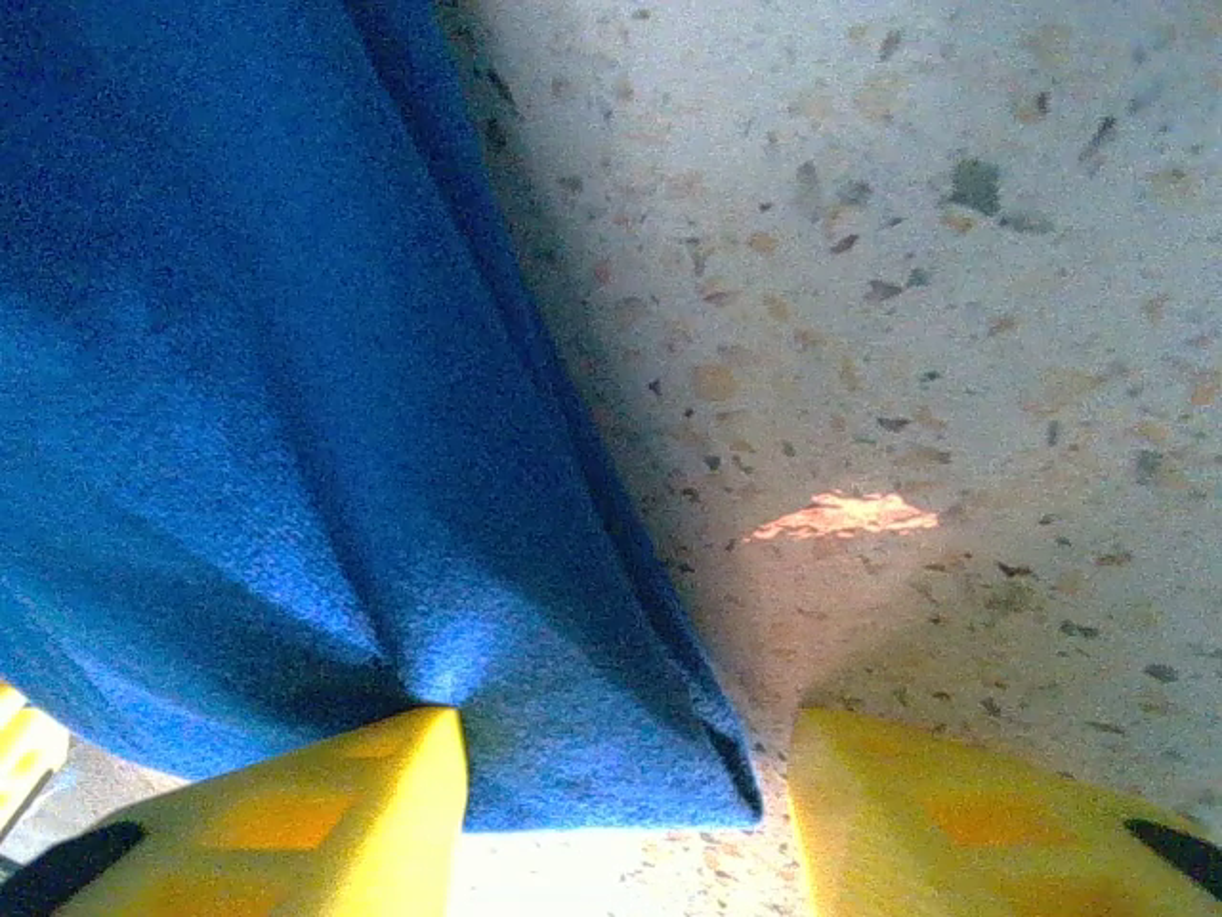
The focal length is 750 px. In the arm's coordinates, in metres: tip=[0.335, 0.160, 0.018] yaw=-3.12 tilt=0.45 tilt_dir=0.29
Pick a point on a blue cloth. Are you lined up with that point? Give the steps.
Blue cloth: at (312, 497)
Spot straight below the gripper: (624, 743)
Gap right in the picture ≈ -0.037 m
Gap up in the picture ≈ 0.030 m
Picture right, in the arm's axes = (cos(yaw), sin(yaw)) = (cos(-3.12), sin(-3.12)) = (-1.000, -0.022)
Picture up, in the arm's axes = (-sin(yaw), cos(yaw)) = (0.022, -1.000)
Move = gap right * picture right + gap up * picture up = -0.037 * (-1.000, -0.022) + 0.030 * (0.022, -1.000) = (0.038, -0.029) m
Goal = tip + move = (0.335, 0.160) + (0.038, -0.029) = (0.373, 0.131) m
Distance to move = sqrt(0.038^2 + (-0.029)^2) = 0.048 m
Lined up (within 0.02 m)? 0.048 >= 0.02, so no
